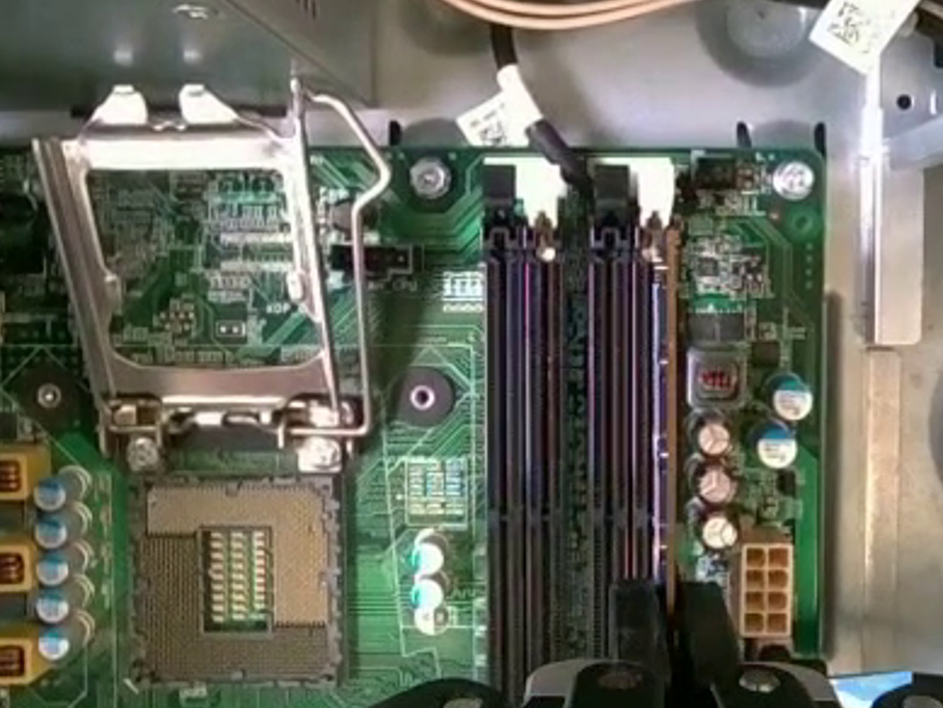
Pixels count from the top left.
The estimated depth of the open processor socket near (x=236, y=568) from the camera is 192 mm.
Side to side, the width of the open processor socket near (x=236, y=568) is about 39 mm.
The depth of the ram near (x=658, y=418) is 183 mm.
